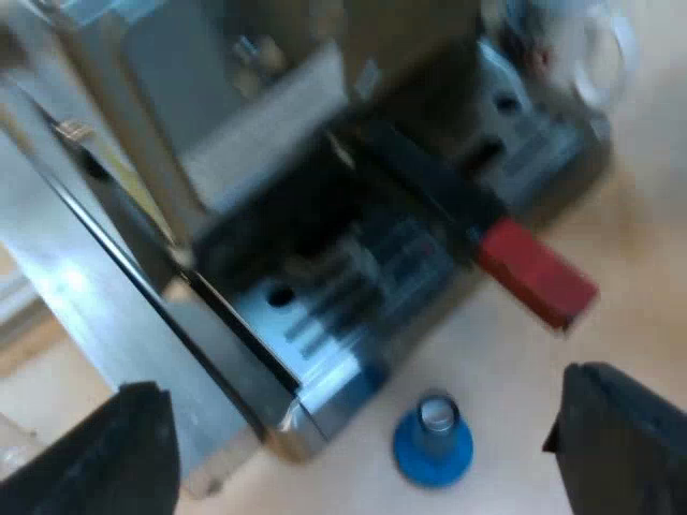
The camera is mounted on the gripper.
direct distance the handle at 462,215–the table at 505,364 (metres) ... 0.206
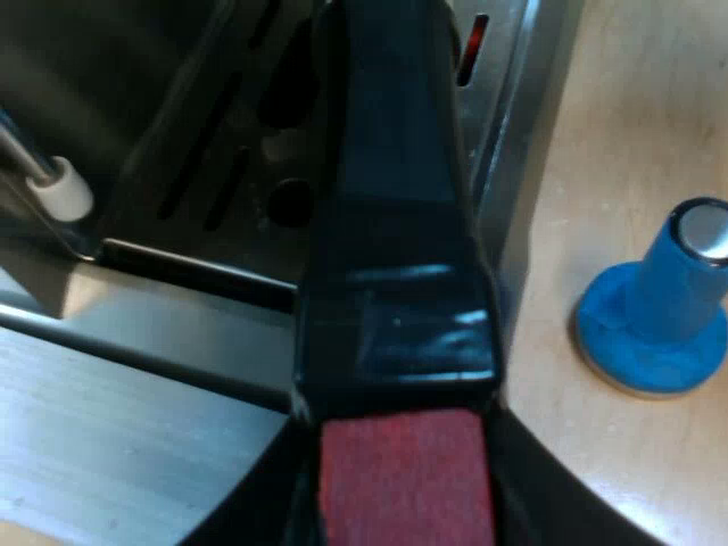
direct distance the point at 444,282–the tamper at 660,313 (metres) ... 0.153
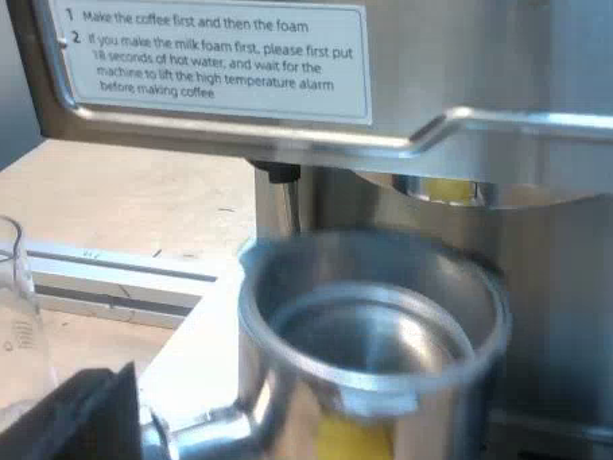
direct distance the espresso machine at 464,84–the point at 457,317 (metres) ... 0.066
